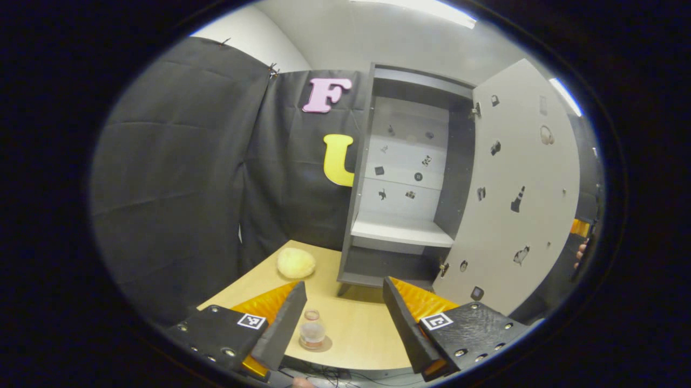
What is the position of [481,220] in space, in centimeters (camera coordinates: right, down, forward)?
(38.0, 7.5, 36.0)

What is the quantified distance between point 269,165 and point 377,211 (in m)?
0.73

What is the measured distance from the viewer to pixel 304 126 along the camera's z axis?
3.232ft

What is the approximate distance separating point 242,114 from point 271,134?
0.919 ft

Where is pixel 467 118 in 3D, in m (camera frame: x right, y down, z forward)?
(0.478, -0.342, 0.477)

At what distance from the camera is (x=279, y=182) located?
3.348ft

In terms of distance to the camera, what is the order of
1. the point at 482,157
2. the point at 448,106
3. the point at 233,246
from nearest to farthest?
the point at 482,157 < the point at 448,106 < the point at 233,246

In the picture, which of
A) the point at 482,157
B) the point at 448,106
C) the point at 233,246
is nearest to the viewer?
the point at 482,157

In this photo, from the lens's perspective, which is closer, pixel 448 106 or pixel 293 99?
pixel 448 106

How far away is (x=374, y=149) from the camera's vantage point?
77.9 cm

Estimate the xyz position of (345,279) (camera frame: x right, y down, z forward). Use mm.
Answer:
(3, 349, 563)

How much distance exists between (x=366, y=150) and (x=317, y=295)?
0.69 m

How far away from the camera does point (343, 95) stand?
37.45 inches

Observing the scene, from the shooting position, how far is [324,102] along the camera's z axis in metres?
0.97

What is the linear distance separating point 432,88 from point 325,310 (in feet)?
3.31

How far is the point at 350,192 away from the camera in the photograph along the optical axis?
0.98 m

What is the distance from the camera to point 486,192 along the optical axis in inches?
14.17

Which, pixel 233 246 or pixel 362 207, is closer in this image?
pixel 362 207

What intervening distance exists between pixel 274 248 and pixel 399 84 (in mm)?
1267

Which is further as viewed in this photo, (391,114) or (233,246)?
(233,246)

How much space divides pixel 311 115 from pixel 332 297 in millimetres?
1149

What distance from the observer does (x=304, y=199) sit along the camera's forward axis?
3.315 feet

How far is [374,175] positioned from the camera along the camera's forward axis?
2.613 feet
